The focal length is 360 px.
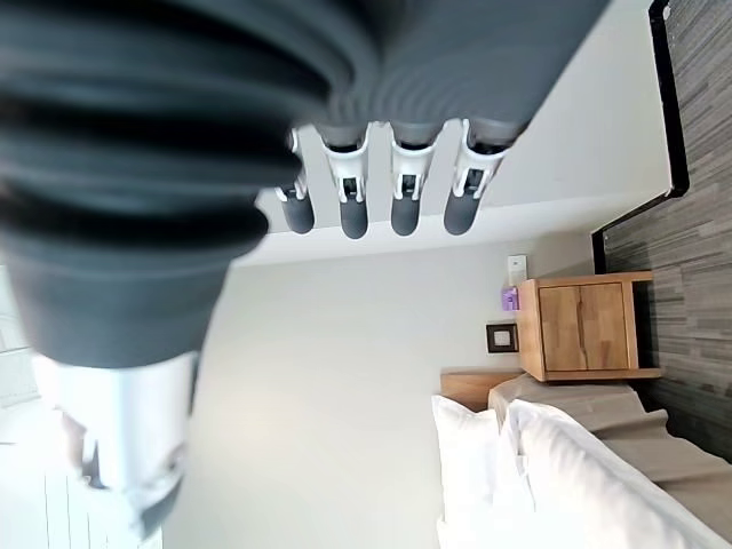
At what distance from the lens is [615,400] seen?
0.923 m

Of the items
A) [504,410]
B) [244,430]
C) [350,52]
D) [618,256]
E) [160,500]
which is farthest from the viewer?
[244,430]

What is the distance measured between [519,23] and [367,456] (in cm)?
164.7

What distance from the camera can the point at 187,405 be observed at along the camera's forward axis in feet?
0.404

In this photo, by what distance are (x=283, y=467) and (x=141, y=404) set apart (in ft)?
5.489

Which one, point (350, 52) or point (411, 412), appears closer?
point (350, 52)

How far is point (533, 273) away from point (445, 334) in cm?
42.5

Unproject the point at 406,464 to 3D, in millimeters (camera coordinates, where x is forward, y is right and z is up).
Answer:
(1499, 238, -713)

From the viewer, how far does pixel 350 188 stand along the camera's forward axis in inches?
5.81

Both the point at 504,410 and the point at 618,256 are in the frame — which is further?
the point at 618,256

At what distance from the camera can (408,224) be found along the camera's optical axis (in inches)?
6.64

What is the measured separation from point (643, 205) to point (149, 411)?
1.431 meters

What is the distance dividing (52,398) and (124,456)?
29mm

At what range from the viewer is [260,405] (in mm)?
1643

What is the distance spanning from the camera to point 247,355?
5.518ft

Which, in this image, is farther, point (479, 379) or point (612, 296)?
point (479, 379)

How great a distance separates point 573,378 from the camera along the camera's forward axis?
1.175 m

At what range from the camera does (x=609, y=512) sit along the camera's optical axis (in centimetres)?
53.2

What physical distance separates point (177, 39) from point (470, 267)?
1564 millimetres

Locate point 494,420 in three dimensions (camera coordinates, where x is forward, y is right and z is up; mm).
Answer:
(1269, 508, -448)

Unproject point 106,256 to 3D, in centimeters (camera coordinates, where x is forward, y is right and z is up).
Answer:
(6.3, -4.2, 0.6)

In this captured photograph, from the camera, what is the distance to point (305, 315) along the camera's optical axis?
164.8 cm

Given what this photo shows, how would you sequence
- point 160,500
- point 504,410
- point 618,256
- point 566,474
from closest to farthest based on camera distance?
point 160,500, point 566,474, point 504,410, point 618,256
